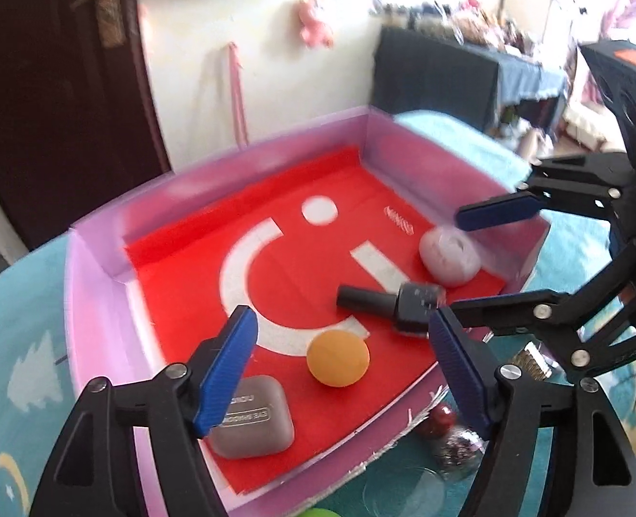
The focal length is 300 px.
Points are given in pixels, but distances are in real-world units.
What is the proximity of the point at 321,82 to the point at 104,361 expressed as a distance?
4.471ft

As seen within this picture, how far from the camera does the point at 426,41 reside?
0.95 metres

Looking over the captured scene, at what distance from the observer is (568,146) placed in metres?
1.89

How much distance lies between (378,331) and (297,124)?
1288 mm

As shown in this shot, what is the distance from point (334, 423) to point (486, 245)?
19.5 centimetres

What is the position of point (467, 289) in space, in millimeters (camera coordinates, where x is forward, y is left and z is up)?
(212, -117, -27)

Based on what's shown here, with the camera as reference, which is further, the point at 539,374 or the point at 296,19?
the point at 296,19

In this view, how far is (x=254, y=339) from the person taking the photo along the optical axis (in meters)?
0.11

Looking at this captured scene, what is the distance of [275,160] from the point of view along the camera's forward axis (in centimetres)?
25.4

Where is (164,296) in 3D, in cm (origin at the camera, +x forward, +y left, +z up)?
(21.3, 12.3, -3.2)

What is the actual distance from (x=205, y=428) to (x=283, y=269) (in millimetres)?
170

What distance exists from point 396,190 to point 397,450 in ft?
0.78

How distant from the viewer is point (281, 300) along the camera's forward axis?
0.21 meters

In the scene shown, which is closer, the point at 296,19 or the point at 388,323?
the point at 388,323

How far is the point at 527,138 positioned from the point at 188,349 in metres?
2.09

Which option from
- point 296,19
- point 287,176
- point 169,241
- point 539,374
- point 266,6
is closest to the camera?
point 539,374

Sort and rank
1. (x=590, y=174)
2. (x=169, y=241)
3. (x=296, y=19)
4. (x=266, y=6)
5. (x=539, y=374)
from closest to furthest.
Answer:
(x=590, y=174)
(x=539, y=374)
(x=169, y=241)
(x=266, y=6)
(x=296, y=19)

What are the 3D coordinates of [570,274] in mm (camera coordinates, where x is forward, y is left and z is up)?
(215, -250, -22)

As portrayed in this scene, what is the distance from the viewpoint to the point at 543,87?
1.04 meters

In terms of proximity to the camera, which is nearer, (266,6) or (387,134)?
(387,134)

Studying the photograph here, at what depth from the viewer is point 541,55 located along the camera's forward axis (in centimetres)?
107.9

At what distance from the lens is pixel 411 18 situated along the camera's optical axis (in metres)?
1.02

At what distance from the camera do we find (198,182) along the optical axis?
0.22 meters
